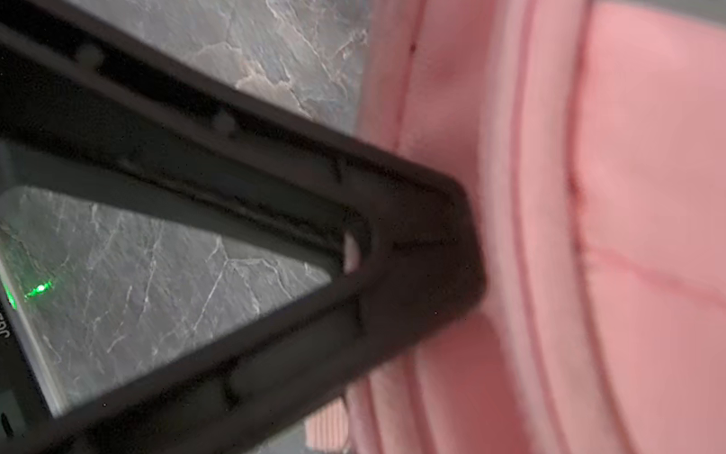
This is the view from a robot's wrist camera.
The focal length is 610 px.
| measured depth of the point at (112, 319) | 23.8 cm |
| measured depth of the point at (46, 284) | 25.9 cm |
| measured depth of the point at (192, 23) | 19.8 cm |
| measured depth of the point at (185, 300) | 21.5 cm |
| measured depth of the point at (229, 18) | 18.9 cm |
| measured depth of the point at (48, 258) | 25.5 cm |
